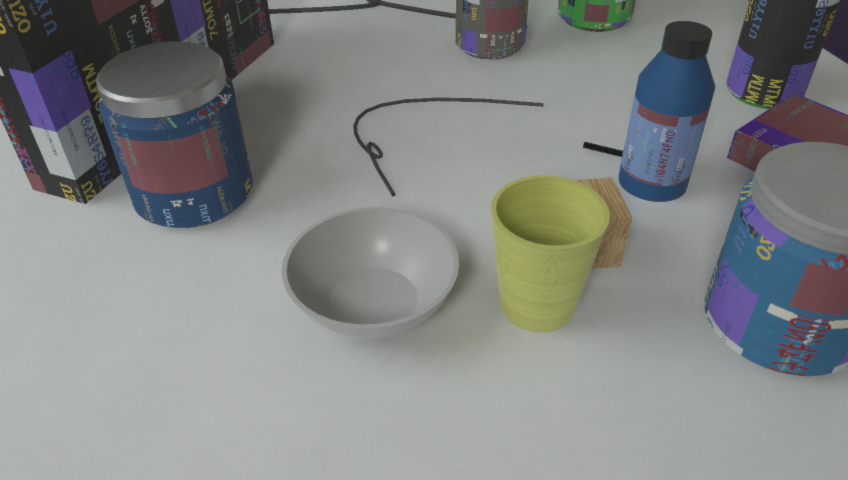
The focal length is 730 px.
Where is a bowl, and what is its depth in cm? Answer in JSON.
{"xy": [370, 271], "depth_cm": 48.4}
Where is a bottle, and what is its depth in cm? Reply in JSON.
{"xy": [668, 115], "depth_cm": 49.5}
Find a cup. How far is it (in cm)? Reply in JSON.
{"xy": [540, 269], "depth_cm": 40.3}
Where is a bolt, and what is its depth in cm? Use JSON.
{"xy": [603, 149], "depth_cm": 58.4}
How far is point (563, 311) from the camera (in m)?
0.436
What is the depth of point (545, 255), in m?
0.394
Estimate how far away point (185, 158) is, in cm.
48.3
